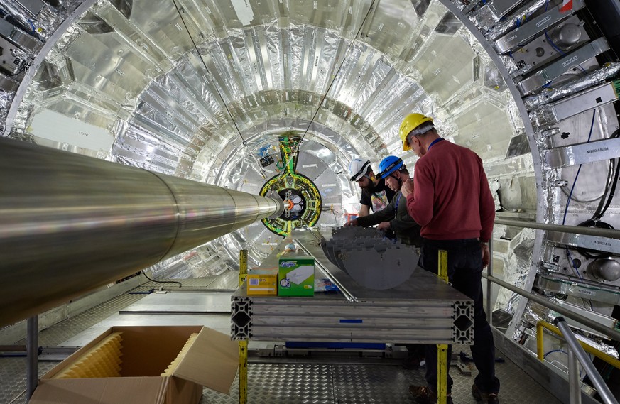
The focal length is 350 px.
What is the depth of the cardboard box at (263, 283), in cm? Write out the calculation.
Endpoints: (245, 281), (277, 281)
Actual span ≈ 11.8 cm
Span in pixels = 277 - 245 = 32 px
Depth = focal length · actual span / span in pixels = 350 · 11.8 / 32 = 129.1 cm
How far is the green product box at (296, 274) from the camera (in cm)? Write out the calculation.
Endpoints: (296, 256), (296, 297)
Actual span ≈ 15.0 cm
Span in pixels = 297 - 256 = 41 px
Depth = focal length · actual span / span in pixels = 350 · 15.0 / 41 = 128.0 cm
